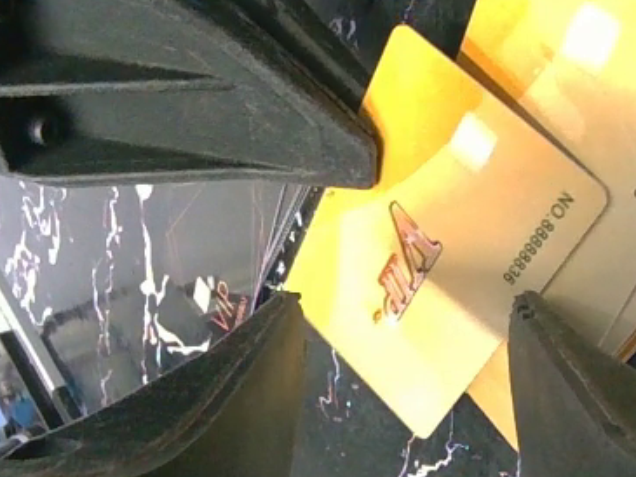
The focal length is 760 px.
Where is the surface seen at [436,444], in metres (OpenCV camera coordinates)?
(0.031, 0.054, 0.196)

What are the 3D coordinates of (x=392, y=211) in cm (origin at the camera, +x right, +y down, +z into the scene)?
(1.7, -0.6, 16.6)

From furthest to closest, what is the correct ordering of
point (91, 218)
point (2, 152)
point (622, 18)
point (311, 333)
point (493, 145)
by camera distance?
point (91, 218)
point (311, 333)
point (2, 152)
point (493, 145)
point (622, 18)

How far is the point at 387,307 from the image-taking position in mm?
174

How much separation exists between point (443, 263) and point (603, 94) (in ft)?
0.171

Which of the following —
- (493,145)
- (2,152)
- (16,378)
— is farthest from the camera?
(16,378)

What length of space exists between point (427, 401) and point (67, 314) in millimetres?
285

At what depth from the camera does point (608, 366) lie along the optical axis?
0.324ft

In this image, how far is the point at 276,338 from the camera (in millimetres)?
120

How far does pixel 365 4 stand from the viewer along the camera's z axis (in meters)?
0.179

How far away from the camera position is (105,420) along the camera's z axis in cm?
8.8

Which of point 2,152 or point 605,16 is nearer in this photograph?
point 605,16

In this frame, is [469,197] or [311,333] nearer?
[469,197]

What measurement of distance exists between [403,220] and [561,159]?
4.3cm

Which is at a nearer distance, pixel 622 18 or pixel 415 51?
pixel 622 18

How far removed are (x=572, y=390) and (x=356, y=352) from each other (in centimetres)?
9.7

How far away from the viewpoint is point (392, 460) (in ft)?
0.701

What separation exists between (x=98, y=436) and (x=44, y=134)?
106 mm

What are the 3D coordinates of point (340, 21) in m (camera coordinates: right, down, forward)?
(0.006, -0.054, 0.188)

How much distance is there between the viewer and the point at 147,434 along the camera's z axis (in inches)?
3.21

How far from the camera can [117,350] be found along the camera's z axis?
366mm

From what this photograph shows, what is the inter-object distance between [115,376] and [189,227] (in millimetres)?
132

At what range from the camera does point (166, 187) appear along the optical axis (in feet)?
0.932
